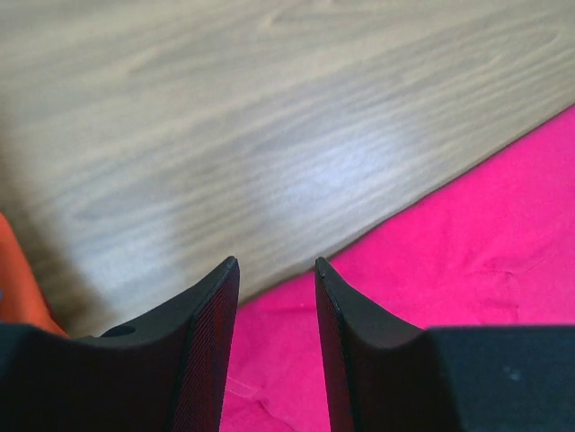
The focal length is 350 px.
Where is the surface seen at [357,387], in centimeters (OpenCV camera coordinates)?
(1.0, 2.6, 5.4)

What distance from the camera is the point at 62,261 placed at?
204mm

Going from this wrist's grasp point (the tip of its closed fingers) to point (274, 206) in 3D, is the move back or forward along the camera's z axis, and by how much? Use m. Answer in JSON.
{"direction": "forward", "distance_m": 0.085}

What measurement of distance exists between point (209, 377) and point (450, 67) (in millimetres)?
274

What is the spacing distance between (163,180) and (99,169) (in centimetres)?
3.7

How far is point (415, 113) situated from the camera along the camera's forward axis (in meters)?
0.258

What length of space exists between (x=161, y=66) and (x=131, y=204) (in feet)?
0.287

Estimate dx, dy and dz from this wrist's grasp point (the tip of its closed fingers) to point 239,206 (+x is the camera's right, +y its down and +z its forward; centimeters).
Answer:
(-2.6, -2.8, 7.9)

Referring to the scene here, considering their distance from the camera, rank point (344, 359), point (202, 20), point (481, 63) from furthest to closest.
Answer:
point (481, 63) > point (202, 20) > point (344, 359)

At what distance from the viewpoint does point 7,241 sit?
0.173 m

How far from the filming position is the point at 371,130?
250 mm

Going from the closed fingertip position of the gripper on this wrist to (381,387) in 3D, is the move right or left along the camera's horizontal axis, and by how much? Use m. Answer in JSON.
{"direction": "right", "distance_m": 0.020}

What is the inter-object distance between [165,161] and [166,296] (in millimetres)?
84

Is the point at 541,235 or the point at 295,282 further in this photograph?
the point at 541,235

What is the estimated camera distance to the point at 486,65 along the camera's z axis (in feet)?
0.896

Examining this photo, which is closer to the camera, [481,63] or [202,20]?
[202,20]

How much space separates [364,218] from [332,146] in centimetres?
5.5

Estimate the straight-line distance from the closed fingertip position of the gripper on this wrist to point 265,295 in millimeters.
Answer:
86

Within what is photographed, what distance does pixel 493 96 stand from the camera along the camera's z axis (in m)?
0.275

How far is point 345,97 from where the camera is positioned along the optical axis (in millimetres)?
245

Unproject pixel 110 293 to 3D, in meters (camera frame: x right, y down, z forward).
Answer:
(-0.108, 0.044, 0.210)

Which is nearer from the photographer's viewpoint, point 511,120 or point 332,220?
point 332,220

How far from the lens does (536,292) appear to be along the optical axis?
282mm

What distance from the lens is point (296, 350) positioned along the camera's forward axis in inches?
8.91

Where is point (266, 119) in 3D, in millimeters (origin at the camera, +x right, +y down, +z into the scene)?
(-15, -67, 232)

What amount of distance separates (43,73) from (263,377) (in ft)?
0.732

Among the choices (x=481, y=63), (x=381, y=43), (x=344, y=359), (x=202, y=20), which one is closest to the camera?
(x=344, y=359)
